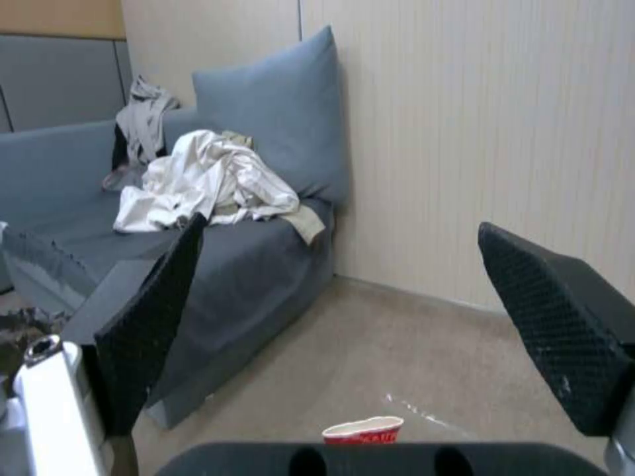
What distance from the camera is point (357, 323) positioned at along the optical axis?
103.5 cm

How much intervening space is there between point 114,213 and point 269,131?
0.63 m

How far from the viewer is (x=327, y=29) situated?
3.205ft

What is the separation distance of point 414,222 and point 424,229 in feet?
0.12

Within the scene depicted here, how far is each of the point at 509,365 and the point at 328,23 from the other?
94.3 cm

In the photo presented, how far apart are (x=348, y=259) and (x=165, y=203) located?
25.94 inches

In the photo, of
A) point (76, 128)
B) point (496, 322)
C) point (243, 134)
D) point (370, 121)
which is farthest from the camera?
point (76, 128)

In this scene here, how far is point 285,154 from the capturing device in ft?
3.57

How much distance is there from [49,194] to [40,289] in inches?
19.71

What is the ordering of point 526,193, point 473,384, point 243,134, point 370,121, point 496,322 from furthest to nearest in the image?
1. point 243,134
2. point 370,121
3. point 496,322
4. point 526,193
5. point 473,384

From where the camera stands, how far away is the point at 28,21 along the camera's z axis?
1.46 meters

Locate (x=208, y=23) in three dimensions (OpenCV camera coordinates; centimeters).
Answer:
(-47.1, -70.6, 138.9)

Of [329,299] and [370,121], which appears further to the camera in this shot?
[329,299]

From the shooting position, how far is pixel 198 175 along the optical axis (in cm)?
101.7

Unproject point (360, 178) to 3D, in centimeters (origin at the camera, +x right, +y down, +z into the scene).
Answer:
(15.0, -16.4, 114.3)

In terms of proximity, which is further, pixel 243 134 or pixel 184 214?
pixel 243 134

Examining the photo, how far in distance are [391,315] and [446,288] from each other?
19.3 centimetres

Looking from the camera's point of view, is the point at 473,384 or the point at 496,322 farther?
the point at 496,322

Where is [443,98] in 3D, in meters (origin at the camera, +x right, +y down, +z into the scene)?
(0.367, -0.311, 0.937)

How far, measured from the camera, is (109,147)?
1.62 meters

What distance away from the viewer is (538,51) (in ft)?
2.60

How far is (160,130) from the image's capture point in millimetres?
1478

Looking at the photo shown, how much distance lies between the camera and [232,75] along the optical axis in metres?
1.16
